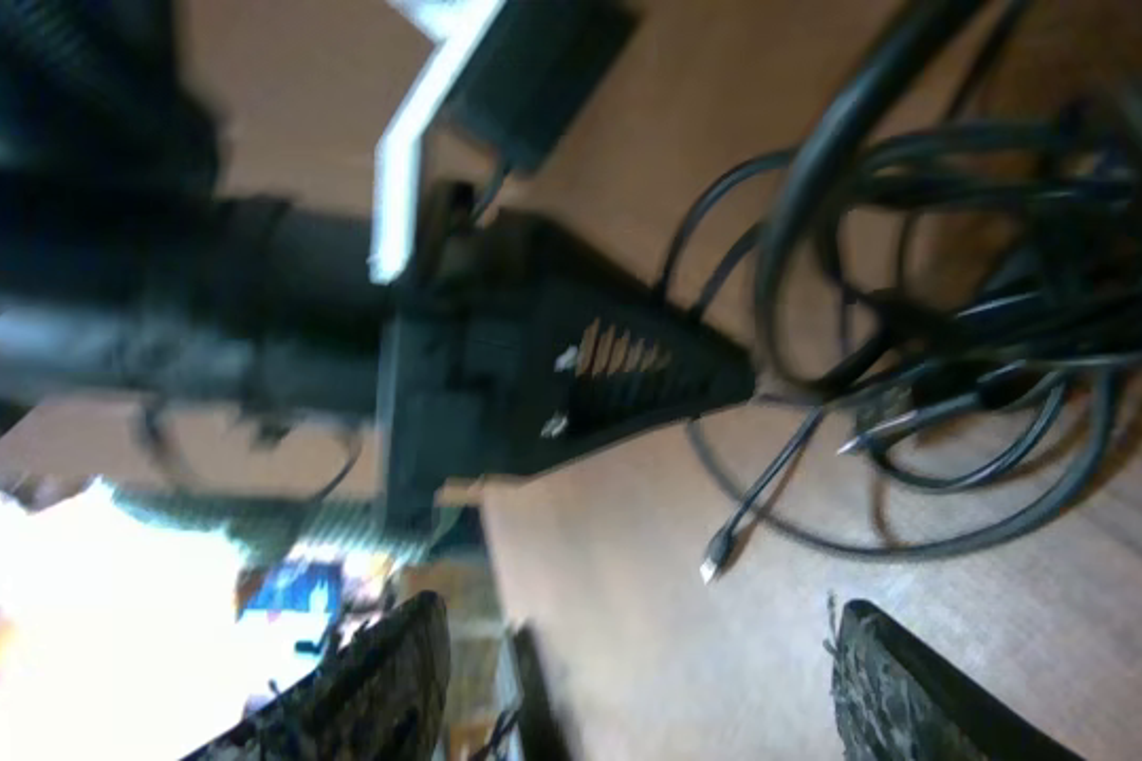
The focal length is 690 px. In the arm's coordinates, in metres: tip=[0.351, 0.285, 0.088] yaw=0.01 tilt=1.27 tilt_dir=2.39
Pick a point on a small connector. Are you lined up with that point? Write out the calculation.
Small connector: pixel (722, 546)
Where the gripper would land if lowered straight down: (1119, 617)
Offset right in the image ≈ -0.161 m
Offset up in the image ≈ 0.021 m
Image right, in the arm's axes = (cos(yaw), sin(yaw)) = (cos(0.01), sin(0.01)) = (1.000, 0.010)
Image up, in the arm's axes = (-sin(yaw), cos(yaw)) = (-0.010, 1.000)
Move = offset right × image right + offset up × image up = -0.161 × (1.000, 0.010) + 0.021 × (-0.010, 1.000) = (-0.161, 0.019) m
Target = tip + move = (0.351, 0.285) + (-0.161, 0.019) = (0.190, 0.304) m
Distance to move = √((-0.161)² + 0.019²) = 0.162 m
Lined up (within 0.02 m)? 0.162 ≥ 0.02, so no
